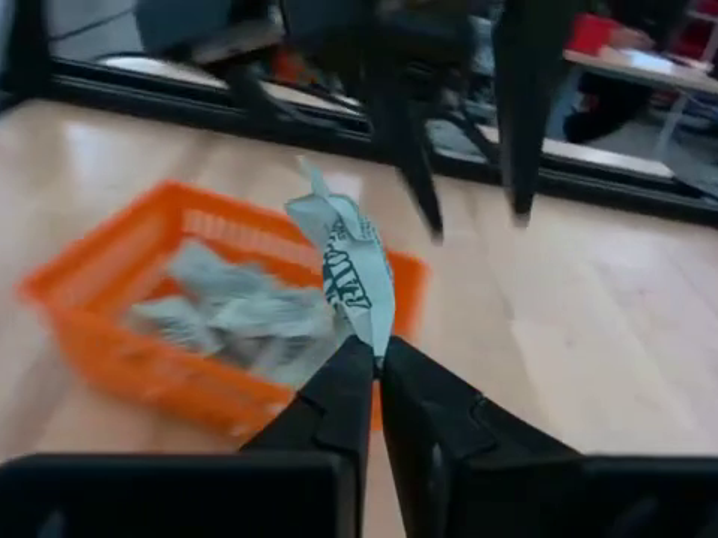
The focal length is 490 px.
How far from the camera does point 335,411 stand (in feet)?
0.224

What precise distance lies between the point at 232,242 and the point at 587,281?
277mm

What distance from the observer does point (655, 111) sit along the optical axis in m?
2.499

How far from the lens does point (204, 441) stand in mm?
204

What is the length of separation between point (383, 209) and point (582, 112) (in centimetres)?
246.5

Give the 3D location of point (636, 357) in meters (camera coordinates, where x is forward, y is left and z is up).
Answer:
(0.322, -0.178, -0.058)

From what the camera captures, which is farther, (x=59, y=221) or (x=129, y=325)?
(x=59, y=221)

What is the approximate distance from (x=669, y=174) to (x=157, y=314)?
23.75 inches

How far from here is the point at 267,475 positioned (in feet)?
0.111

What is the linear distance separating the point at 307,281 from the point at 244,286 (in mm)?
36

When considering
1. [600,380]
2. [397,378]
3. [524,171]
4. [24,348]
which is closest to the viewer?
[397,378]

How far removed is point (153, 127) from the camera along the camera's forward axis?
0.446 m

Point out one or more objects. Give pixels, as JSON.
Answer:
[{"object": "orange basket", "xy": [114, 323]}]

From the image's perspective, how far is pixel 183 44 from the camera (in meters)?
0.140

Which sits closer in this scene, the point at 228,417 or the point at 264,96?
the point at 228,417

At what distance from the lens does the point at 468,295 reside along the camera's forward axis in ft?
1.108

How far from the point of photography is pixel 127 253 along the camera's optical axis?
230mm

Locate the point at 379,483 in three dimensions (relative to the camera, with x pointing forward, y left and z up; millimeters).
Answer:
(209, -8, -93)
